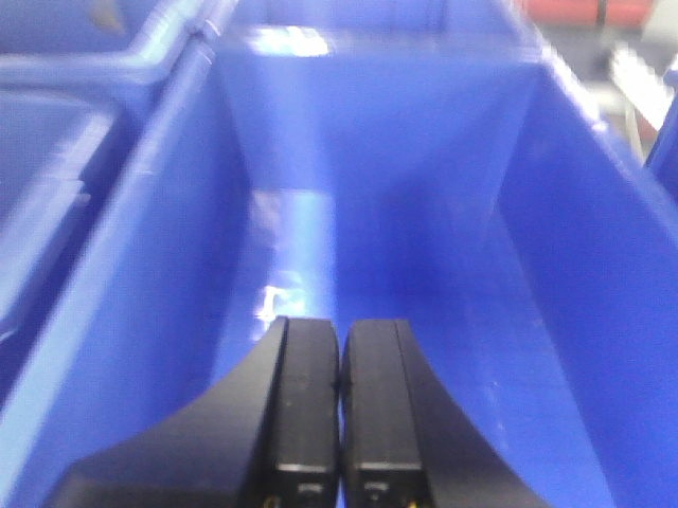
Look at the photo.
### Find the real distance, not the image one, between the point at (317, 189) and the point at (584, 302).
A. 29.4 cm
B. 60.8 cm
A

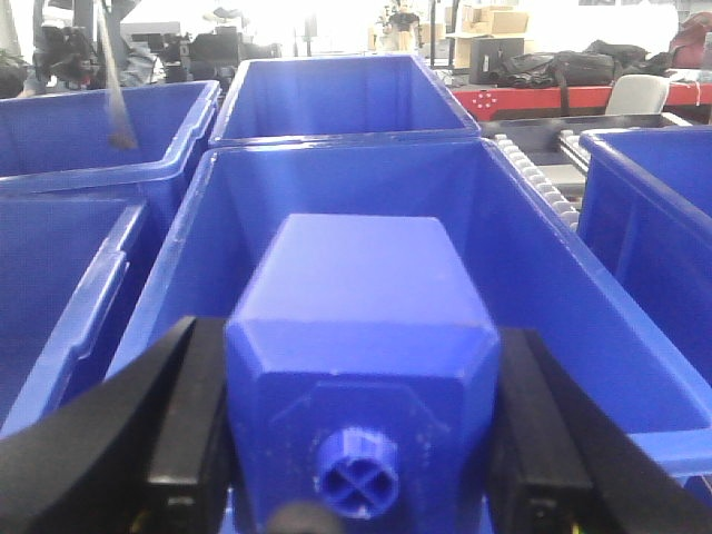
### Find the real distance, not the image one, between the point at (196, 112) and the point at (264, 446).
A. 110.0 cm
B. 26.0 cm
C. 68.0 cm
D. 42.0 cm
C

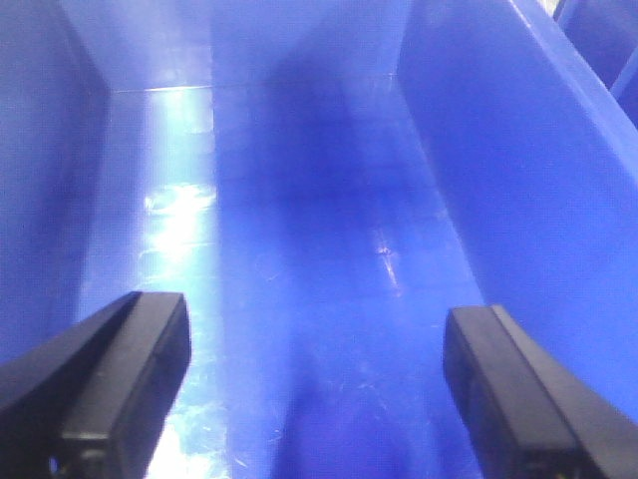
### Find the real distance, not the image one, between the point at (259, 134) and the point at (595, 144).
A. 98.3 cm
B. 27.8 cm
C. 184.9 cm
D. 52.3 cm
B

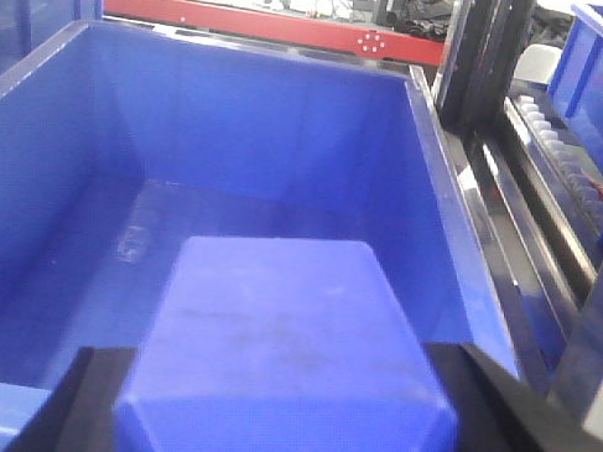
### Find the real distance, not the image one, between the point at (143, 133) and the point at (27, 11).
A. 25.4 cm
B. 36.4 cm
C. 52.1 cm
A

